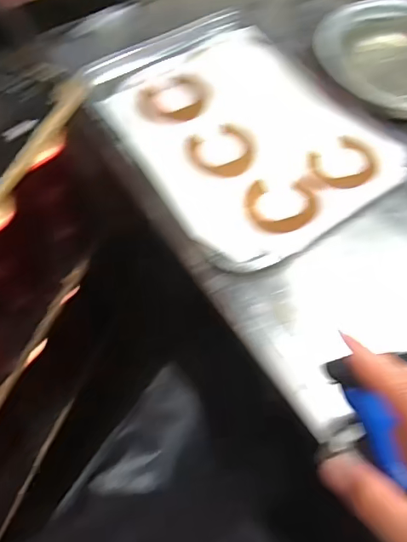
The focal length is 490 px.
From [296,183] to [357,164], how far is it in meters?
0.069

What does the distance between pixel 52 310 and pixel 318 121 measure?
1.306 ft

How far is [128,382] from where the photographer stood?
0.766 metres

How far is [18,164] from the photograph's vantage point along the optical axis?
1.443ft

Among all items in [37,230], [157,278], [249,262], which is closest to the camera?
[249,262]

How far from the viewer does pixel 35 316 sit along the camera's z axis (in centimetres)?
60.5

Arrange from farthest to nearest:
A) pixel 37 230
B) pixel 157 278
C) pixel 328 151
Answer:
pixel 157 278 > pixel 37 230 > pixel 328 151

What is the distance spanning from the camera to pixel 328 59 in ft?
1.819

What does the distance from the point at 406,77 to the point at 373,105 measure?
0.267ft

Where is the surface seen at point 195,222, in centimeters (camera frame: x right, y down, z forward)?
(-0.7, -4.9, 47.9)

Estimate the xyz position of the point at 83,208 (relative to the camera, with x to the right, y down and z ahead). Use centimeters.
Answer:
(-15.2, -8.2, 62.2)

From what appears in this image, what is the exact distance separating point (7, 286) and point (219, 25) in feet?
1.397

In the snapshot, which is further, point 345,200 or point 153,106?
point 153,106

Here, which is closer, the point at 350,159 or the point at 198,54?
the point at 350,159

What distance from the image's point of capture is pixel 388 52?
22.72 inches

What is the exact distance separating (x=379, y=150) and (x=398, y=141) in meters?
0.024

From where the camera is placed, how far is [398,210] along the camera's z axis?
1.647 feet

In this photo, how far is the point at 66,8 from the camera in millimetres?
673

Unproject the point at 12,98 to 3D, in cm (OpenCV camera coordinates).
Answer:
(-18.8, -17.2, 47.6)

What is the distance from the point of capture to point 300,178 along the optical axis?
1.684ft

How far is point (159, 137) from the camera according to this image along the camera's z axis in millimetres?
534

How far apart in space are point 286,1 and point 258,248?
0.461 meters
